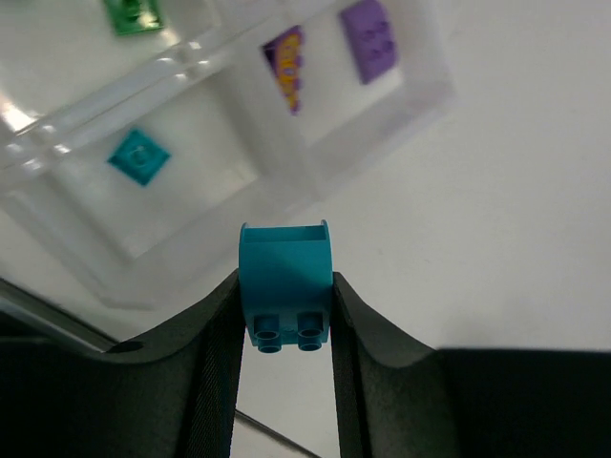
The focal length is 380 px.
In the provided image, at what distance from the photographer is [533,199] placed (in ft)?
1.553

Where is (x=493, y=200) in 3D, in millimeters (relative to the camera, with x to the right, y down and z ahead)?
(227, -37, 446)

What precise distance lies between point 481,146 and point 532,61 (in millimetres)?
100

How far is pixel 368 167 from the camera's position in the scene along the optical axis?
1.188ft

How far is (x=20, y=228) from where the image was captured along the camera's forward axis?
0.270m

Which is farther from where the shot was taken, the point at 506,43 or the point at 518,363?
the point at 506,43

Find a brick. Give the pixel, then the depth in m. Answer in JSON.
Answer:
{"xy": [284, 277], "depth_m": 0.124}

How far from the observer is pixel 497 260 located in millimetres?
490

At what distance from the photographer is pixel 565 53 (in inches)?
15.92

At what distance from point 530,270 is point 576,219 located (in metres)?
0.097

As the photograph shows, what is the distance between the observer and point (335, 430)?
492mm

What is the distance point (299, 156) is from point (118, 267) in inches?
6.52

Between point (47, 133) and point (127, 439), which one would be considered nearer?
point (127, 439)

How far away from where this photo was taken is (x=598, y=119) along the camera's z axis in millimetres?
464

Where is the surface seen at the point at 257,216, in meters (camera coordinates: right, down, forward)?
(-0.042, -0.014, 0.337)

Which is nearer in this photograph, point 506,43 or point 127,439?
point 127,439

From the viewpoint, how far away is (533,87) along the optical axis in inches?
15.95

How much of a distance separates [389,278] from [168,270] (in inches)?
9.76
